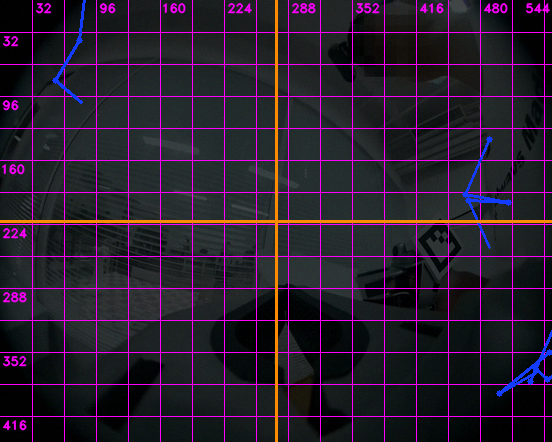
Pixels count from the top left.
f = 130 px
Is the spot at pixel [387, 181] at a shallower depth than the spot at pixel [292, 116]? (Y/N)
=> N
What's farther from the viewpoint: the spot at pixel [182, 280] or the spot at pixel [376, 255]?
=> the spot at pixel [376, 255]
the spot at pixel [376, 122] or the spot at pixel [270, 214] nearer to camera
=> the spot at pixel [270, 214]
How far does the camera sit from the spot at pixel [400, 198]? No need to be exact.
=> 146 cm
